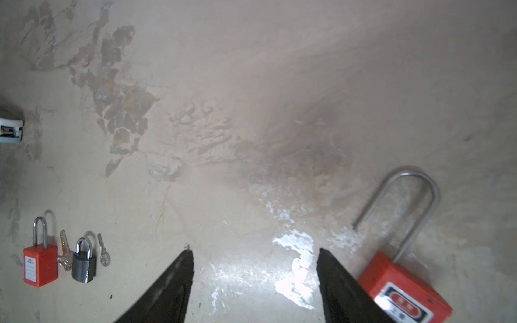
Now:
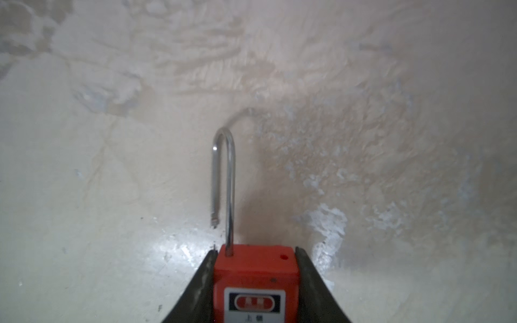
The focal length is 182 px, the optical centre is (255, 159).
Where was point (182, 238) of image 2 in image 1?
[209, 256]
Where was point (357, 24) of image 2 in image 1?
[299, 109]
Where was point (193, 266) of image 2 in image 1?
[217, 275]
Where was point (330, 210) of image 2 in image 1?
[300, 234]
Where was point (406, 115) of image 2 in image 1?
[342, 163]
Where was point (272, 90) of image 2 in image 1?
[252, 157]
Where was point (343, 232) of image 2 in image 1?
[312, 250]
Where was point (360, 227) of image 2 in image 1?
[324, 245]
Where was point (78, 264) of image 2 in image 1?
[153, 273]
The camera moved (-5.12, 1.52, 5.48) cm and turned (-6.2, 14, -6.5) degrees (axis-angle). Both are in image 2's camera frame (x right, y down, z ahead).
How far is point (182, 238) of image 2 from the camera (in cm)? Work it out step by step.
Match in image 1: (209, 256)
Lens distortion: small, but non-square pixels can throw off triangulation
Estimated depth ≈ 11.8 cm
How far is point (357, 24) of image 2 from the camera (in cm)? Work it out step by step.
Match in image 1: (299, 109)
Lens distortion: small, but non-square pixels can throw off triangulation
Estimated depth ≈ 9.8 cm
